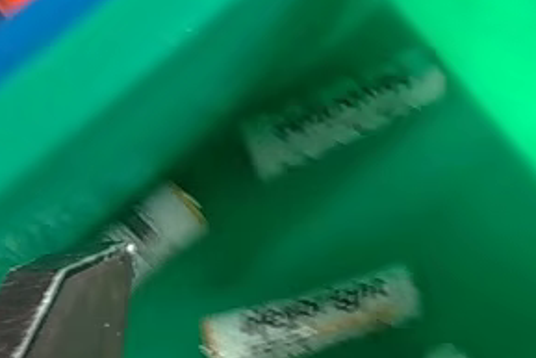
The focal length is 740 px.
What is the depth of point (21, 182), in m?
0.10
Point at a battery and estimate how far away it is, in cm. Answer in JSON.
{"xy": [273, 332], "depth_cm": 16.5}
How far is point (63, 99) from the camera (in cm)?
9.5
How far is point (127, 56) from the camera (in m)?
0.10
